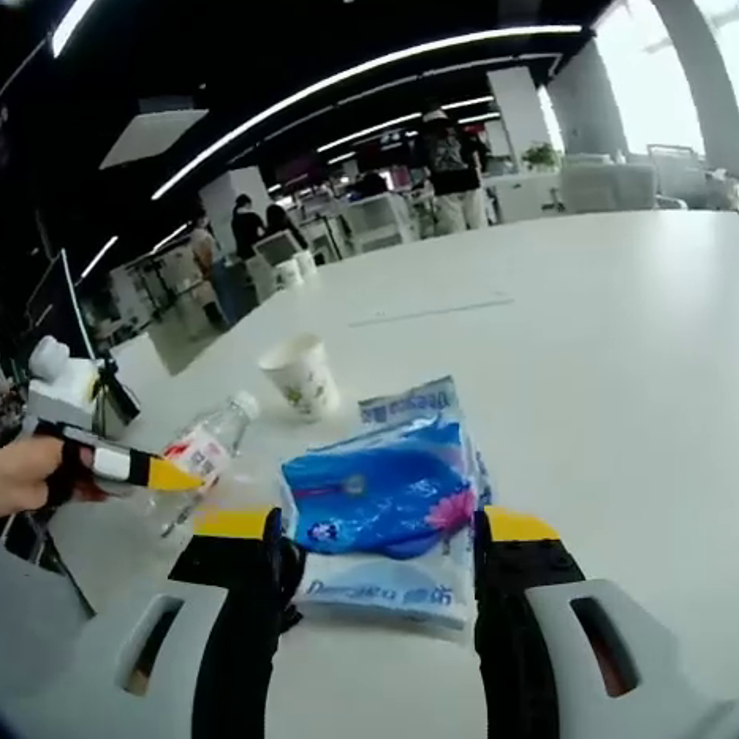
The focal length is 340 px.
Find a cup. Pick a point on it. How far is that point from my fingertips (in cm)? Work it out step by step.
Where the fingertips would meet: pixel (401, 502), depth ≈ 12.8 cm
Cup: pixel (296, 366), depth ≈ 32.8 cm
Forward = object depth - fingertip depth = 32.8 - 12.8 = 20.0 cm
Right of the fingertips ≈ -8.8 cm
Down from the fingertips ≈ -5.5 cm
Straight-line distance = sqrt(forward^2 + right^2 + down^2) = sqrt(20.0^2 + (-8.8)^2 + (-5.5)^2) = 22.5 cm
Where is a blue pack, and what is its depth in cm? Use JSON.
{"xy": [383, 492], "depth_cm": 22.1}
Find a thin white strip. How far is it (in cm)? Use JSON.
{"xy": [331, 81], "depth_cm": 287.5}
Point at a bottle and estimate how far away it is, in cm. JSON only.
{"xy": [204, 447], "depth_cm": 27.1}
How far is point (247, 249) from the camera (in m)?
3.121
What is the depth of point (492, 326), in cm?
41.7
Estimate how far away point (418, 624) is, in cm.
15.2
